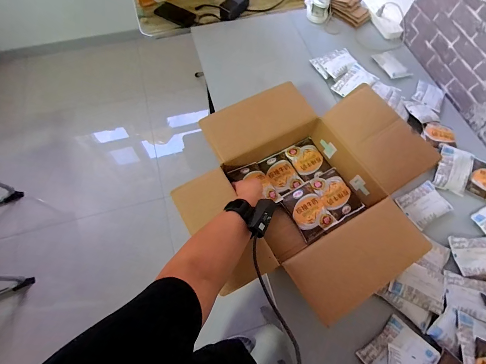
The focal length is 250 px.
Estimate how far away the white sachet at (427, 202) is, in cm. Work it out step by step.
Endpoints: (406, 215), (439, 193)
Real size ≈ 11.0 cm
Size in pixels = √((439 - 406)² + (215 - 193)²) = 40 px
Depth = focal length × real size / size in pixels = 250 × 11.0 / 40 = 68.8 cm
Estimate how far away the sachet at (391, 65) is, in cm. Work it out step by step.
Endpoints: (371, 56), (412, 74)
Real size ≈ 16.7 cm
Size in pixels = √((412 - 371)² + (74 - 56)²) = 45 px
Depth = focal length × real size / size in pixels = 250 × 16.7 / 45 = 92.8 cm
